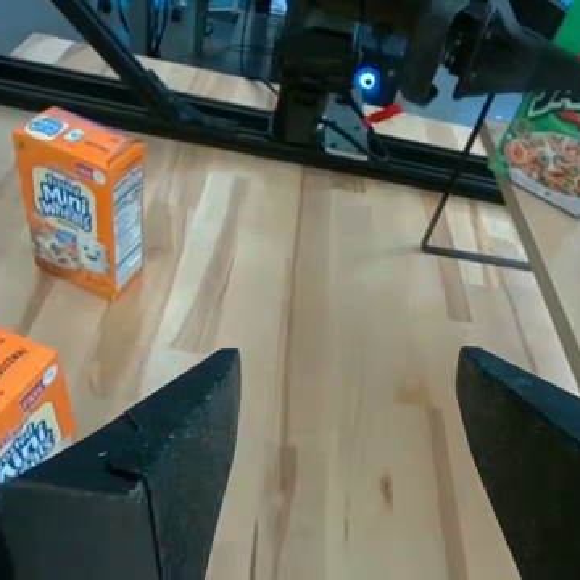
With the gripper opened to 4 centimetres, will the orange box at (78,160) fit between the fingers? Yes or no?
Answer: No
How far does the orange box at (78,160) lie from the point of view of this shot? Round it. Don't use digits.
Answer: Thirty-three centimetres
